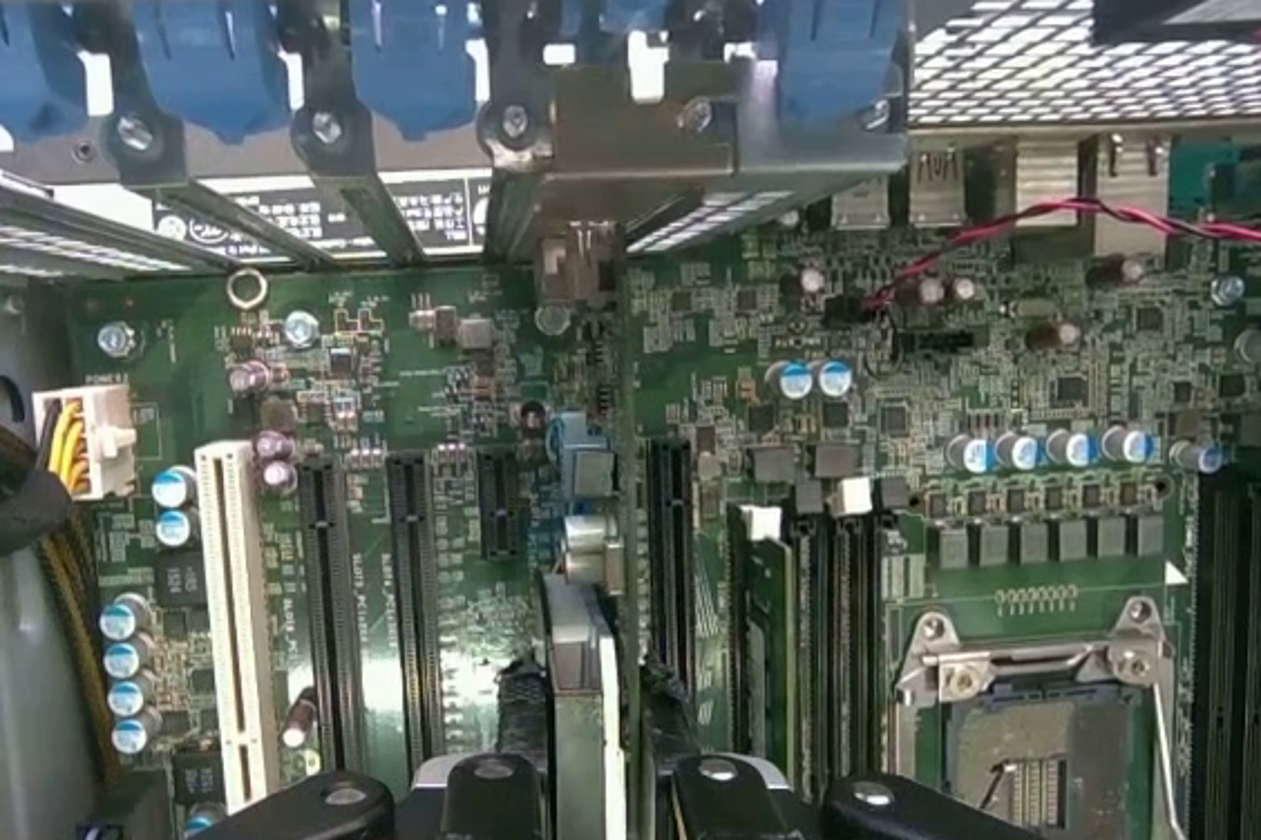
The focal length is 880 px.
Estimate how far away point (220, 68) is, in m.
0.08
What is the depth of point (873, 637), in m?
0.22
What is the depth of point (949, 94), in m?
0.15
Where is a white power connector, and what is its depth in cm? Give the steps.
Pixel: (110, 434)
Endpoints: (78, 387), (95, 499)
Size in pixels = sqrt((95 - 78)^2 + (499 - 387)^2) = 113 px
Real size ≈ 2.4 cm
Depth = focal length * real size / size in pixels = 880 * 2.4 / 113 = 18.7 cm
